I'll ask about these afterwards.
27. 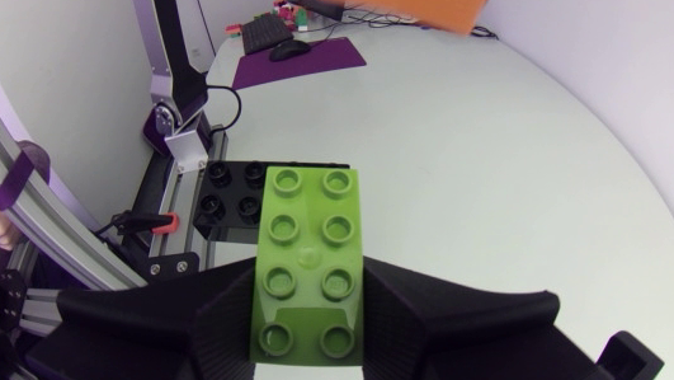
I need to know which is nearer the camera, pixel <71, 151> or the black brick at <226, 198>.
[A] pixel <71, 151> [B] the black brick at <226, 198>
[B] the black brick at <226, 198>
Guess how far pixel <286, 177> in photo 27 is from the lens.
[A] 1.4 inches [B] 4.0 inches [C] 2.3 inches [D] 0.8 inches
[B] 4.0 inches
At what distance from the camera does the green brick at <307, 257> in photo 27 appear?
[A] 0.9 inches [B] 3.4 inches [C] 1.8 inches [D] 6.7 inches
[B] 3.4 inches
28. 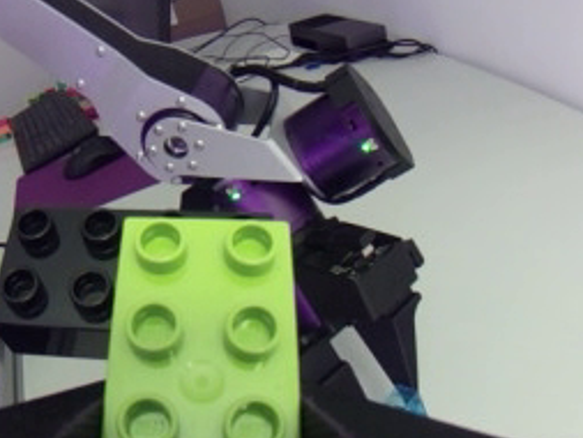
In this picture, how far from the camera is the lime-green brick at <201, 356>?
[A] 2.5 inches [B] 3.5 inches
[B] 3.5 inches
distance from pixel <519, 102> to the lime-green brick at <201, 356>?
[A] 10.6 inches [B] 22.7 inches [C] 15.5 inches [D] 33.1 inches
[D] 33.1 inches
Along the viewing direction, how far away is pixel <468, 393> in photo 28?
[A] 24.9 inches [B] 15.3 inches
[B] 15.3 inches
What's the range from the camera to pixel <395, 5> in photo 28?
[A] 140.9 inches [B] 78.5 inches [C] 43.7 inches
[C] 43.7 inches
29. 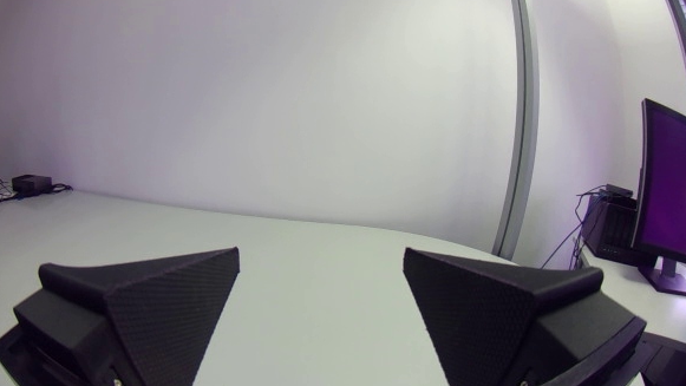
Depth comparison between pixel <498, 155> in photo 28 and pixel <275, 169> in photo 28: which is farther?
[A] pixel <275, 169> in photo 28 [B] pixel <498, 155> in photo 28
[B] pixel <498, 155> in photo 28
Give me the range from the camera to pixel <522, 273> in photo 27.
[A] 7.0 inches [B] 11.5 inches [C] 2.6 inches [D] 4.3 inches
[B] 11.5 inches
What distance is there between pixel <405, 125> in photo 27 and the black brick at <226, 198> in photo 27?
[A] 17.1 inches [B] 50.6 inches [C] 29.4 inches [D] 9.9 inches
[A] 17.1 inches
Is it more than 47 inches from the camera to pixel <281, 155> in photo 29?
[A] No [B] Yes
[A] No
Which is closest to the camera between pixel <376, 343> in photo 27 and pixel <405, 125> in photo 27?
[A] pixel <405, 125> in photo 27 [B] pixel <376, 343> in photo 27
[B] pixel <376, 343> in photo 27
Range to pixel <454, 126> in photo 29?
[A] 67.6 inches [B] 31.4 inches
[B] 31.4 inches
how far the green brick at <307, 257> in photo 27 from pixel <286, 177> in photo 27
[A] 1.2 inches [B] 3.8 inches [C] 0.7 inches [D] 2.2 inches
[A] 1.2 inches
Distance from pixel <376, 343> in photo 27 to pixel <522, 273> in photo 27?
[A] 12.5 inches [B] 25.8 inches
[A] 12.5 inches
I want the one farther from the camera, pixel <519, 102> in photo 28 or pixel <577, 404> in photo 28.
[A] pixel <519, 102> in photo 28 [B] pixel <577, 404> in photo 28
[A] pixel <519, 102> in photo 28
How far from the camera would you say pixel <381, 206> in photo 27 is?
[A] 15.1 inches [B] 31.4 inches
[A] 15.1 inches
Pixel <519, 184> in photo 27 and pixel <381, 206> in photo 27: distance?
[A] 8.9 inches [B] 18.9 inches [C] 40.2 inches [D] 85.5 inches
[A] 8.9 inches
